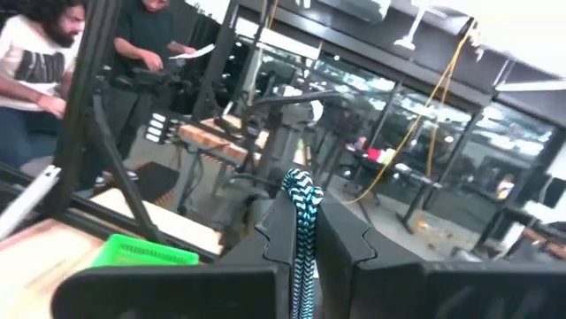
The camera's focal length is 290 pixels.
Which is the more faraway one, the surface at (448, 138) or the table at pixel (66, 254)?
surface at (448, 138)
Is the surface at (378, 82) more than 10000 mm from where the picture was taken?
No.
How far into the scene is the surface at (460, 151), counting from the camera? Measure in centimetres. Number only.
437.8
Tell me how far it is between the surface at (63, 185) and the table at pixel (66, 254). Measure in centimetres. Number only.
13.2
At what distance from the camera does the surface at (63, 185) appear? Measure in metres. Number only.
0.539
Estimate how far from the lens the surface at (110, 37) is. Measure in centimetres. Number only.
49.7
